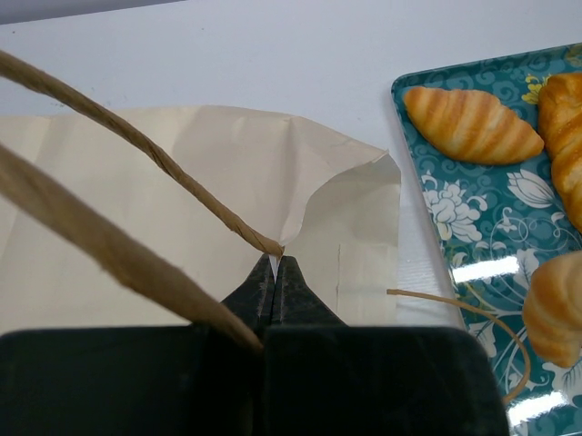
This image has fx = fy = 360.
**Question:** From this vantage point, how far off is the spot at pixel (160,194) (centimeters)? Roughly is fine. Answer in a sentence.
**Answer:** Along the camera's viewing axis, the spot at pixel (160,194) is 35 cm out.

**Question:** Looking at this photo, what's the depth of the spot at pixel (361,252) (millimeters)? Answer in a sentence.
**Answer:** The depth of the spot at pixel (361,252) is 312 mm.

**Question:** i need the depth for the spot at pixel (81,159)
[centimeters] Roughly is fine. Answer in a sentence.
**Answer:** Along the camera's viewing axis, the spot at pixel (81,159) is 36 cm out.

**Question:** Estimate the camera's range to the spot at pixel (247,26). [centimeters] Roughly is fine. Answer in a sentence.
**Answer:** The camera is separated from the spot at pixel (247,26) by 43 cm.

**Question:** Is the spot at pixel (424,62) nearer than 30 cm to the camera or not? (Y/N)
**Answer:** N

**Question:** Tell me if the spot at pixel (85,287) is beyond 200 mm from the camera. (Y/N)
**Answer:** Y

